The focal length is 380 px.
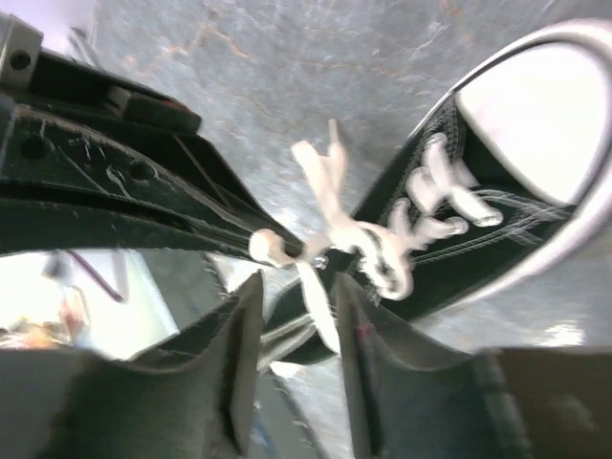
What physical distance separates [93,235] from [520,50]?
18.2 cm

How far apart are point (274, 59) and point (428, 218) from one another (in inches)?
7.82

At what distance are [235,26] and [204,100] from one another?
7.8cm

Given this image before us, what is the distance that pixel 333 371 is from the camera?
0.288m

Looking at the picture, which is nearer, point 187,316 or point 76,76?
point 76,76

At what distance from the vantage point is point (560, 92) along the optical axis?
0.140 metres

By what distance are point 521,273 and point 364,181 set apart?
112mm

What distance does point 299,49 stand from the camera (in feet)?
0.915

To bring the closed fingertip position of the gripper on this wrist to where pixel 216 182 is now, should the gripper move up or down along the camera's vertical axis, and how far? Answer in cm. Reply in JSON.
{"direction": "up", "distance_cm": 4.4}

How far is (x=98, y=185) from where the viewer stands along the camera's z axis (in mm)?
128

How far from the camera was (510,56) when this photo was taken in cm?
15.3

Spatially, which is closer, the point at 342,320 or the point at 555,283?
the point at 342,320

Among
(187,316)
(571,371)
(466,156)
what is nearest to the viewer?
(571,371)

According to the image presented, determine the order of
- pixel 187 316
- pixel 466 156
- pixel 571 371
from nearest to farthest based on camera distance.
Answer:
pixel 571 371
pixel 466 156
pixel 187 316

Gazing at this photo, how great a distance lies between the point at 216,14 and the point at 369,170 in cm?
22.3

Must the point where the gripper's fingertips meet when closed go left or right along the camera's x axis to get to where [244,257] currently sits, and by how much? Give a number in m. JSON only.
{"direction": "left", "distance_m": 0.025}

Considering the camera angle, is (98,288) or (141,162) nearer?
(141,162)

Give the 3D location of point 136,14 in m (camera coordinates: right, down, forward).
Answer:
(-0.205, -0.263, 0.452)

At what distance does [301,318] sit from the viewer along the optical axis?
0.229 meters

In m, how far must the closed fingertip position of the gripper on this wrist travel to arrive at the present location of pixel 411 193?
0.071

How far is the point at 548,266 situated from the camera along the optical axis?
0.602 feet

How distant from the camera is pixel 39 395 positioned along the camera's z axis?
3.2cm

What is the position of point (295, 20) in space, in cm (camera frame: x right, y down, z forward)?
(-0.6, -15.7, 27.8)

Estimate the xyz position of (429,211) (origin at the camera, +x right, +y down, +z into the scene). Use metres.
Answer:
(0.057, -0.008, 0.169)

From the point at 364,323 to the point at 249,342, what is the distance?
3.7 centimetres

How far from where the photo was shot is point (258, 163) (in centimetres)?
32.4

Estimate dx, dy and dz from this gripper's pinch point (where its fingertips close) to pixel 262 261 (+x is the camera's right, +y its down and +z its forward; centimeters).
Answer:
(-1.7, -0.7, 1.9)
